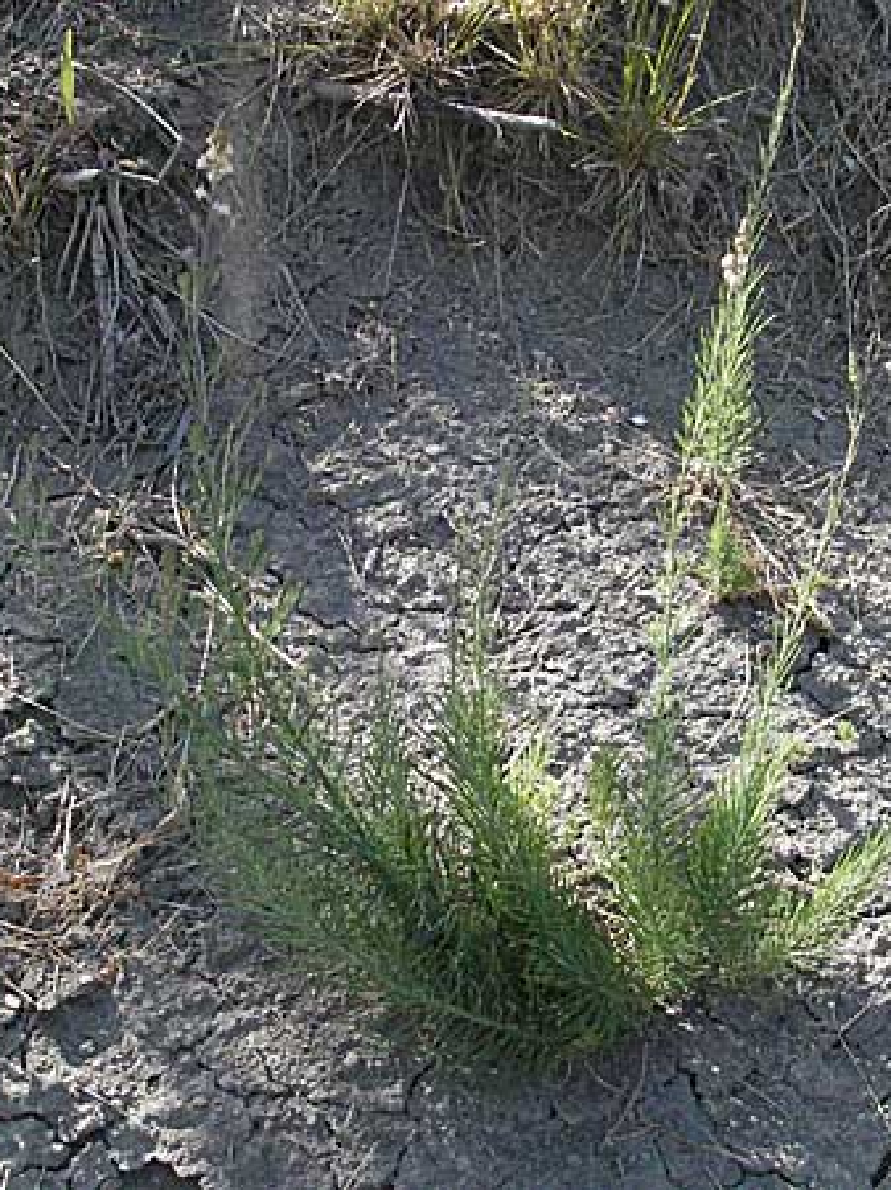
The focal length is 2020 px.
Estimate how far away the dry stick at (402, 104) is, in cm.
299.2
